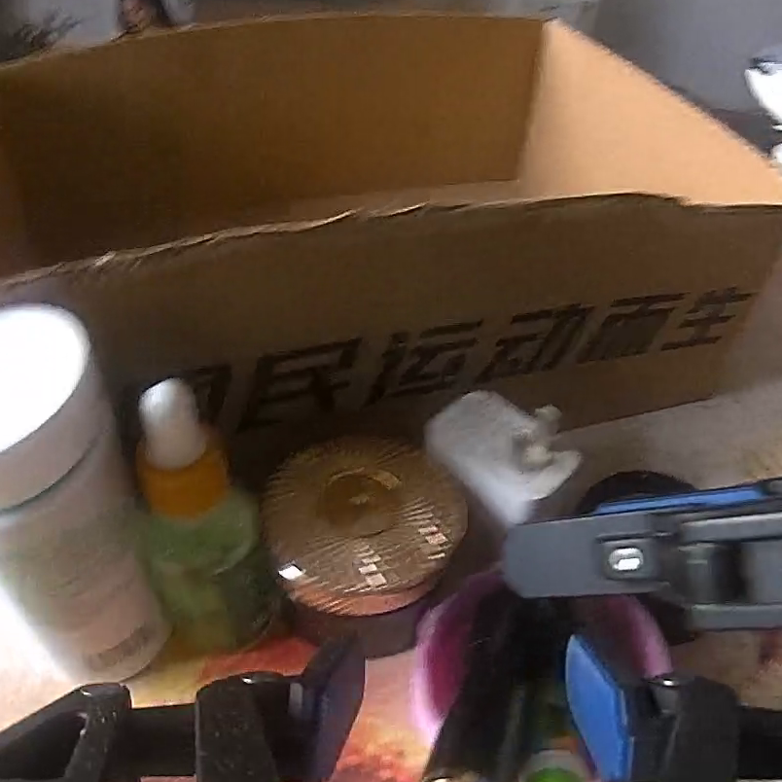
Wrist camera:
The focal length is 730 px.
Question: If the black tube slid steadily rightward across the picture while the white bottle located at column 24, row 494 stayed put, would their side-to-side gap shrink at first?
Answer: no

Question: To set a block down between the gold-lidded jar and the white charger in the image, which side of the gold-lidded jar should it go on, left or right?
Answer: right

Question: In a mirror-image copy of this picture, where would the white bottle located at column 24, row 494 be relative to the gold-lidded jar: right or left?
Answer: right

Question: Cutting away the image from the top down, is the gold-lidded jar gone before the purple cup?
Answer: yes

Question: A curtain drawn across the picture starting from the left side would cover which first, the purple cup or the dropper bottle located at column 195, row 533?
Answer: the dropper bottle

Question: After a horizontal flip of the picture, which one should I tell a viewer is the rightmost, the black tube or the dropper bottle located at column 195, row 533?
Answer: the dropper bottle

